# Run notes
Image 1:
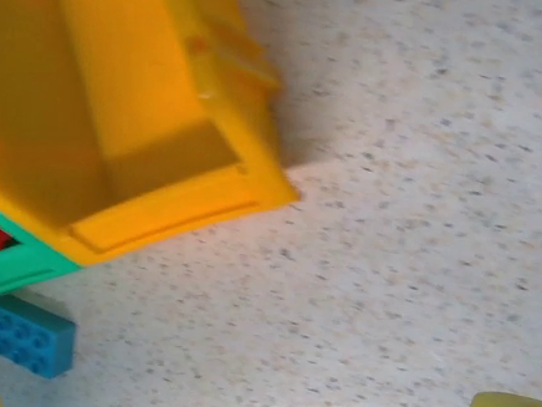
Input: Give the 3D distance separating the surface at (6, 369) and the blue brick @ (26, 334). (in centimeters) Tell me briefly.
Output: Roughly 6.6 cm in a straight line.
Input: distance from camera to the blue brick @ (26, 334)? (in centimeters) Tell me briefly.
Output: 27.6 cm.
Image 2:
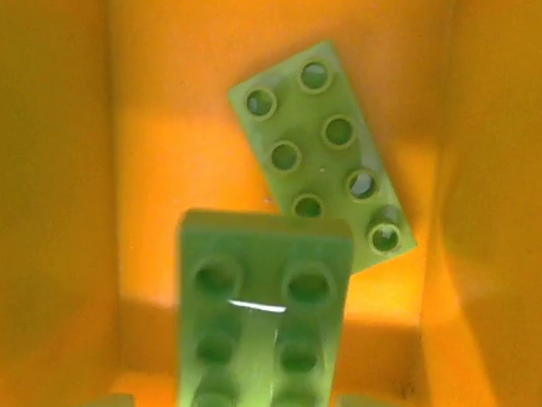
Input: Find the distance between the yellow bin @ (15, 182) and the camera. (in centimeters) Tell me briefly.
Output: The yellow bin @ (15, 182) sits about 9.8 cm away.
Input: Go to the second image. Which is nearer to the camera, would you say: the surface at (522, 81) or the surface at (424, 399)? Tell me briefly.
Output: The surface at (522, 81) sits closer.
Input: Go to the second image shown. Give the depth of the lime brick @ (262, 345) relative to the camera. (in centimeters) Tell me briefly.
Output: Roughly 9.8 cm from the viewpoint.
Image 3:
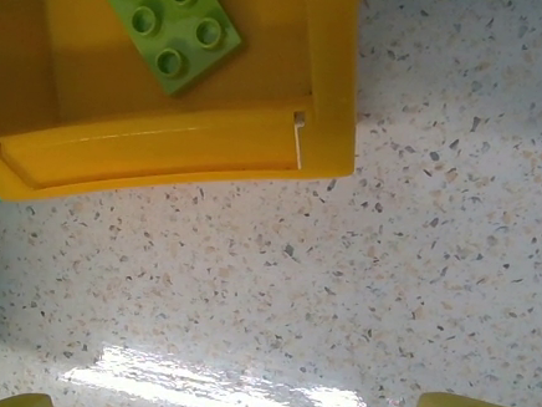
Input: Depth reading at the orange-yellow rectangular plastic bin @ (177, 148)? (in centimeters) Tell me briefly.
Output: That's 13.9 cm.
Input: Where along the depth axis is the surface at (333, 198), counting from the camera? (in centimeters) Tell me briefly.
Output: I'd say 17.6 cm.
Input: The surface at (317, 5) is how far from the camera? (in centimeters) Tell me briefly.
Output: Estimated at 9.7 cm.
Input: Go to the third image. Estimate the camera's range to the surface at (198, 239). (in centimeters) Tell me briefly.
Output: 18.7 cm.
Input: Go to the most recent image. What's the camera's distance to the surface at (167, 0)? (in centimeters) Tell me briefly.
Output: It's 16.3 cm away.
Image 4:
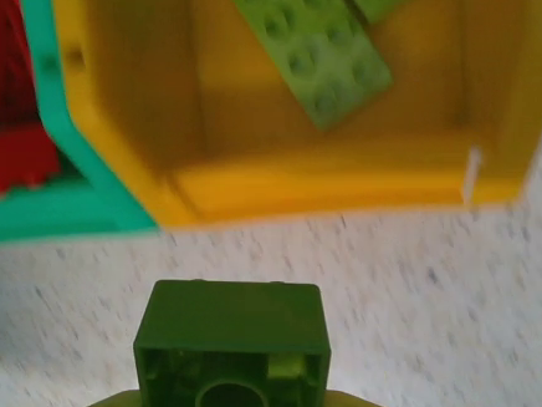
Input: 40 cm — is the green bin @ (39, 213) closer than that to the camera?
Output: Yes.
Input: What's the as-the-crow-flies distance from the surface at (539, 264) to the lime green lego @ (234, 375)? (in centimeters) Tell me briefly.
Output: 14.3 cm or so.
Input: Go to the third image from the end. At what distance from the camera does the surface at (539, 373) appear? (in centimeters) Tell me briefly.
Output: 8.4 cm from the camera.
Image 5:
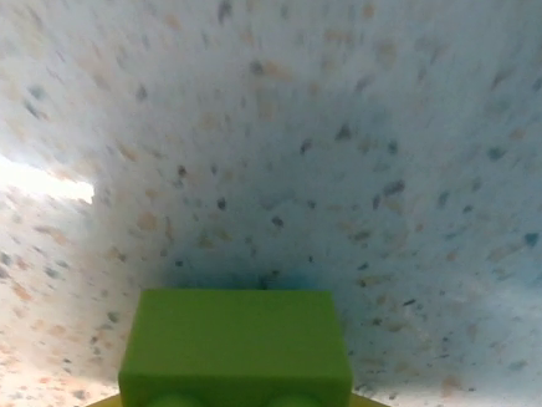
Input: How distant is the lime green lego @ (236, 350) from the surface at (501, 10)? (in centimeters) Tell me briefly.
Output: They're about 6.0 cm apart.
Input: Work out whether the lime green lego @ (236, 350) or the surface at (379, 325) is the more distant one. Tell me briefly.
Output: The surface at (379, 325) is more distant.
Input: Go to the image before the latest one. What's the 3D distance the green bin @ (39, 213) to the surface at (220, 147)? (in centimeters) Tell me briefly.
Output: About 7.7 cm apart.
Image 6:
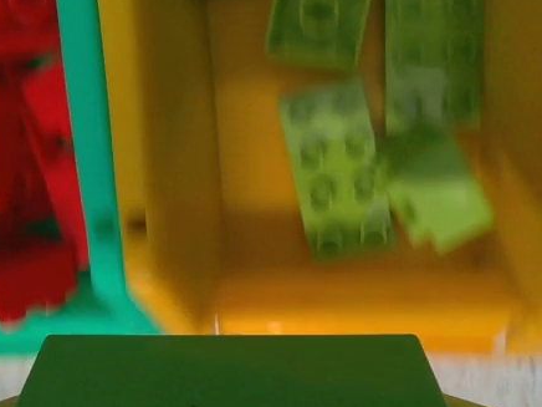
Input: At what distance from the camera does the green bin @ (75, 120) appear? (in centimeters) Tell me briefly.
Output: 12.5 cm.
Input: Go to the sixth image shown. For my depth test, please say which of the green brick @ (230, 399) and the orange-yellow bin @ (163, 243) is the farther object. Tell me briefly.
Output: The orange-yellow bin sits farther back.
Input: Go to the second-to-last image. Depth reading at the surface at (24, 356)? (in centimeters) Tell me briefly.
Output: 9.4 cm or so.
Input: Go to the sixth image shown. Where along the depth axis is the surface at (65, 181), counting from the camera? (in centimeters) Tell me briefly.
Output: The surface at (65, 181) sits about 17.3 cm away.
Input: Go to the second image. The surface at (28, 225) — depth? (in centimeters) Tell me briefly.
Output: Looks like 10.3 cm.
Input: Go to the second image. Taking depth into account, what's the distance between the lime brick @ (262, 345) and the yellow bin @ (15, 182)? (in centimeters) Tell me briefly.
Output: 6.2 cm
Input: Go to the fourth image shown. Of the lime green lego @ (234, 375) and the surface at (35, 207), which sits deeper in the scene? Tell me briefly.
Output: The surface at (35, 207) lies farther out.
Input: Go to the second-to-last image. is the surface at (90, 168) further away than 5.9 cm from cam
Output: Yes.
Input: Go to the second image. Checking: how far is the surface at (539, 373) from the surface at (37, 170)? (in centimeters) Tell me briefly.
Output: The distance is about 10.7 cm.
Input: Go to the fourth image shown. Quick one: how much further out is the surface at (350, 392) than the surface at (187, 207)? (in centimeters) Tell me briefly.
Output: The gap is 4.0 cm.
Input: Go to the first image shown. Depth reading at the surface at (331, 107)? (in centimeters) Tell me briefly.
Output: Roughly 22.3 cm from the viewpoint.
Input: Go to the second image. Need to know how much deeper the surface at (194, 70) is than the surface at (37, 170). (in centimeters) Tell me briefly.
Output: Approximately 4.0 cm.
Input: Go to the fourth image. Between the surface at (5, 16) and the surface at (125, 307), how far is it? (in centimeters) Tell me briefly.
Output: Approximately 13.6 cm.
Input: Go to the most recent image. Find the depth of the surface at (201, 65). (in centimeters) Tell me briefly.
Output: Its depth is about 17.7 cm.
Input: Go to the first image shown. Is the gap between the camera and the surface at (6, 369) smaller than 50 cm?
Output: Yes.
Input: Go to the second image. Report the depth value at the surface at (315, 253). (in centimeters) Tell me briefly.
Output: It's 9.2 cm away.
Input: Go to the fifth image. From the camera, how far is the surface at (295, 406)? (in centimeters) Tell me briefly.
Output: 6.7 cm from the camera.
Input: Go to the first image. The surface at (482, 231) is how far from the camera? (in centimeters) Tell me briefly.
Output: 20.4 cm.
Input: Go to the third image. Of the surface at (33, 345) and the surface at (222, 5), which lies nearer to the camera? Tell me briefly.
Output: The nearer one is the surface at (222, 5).
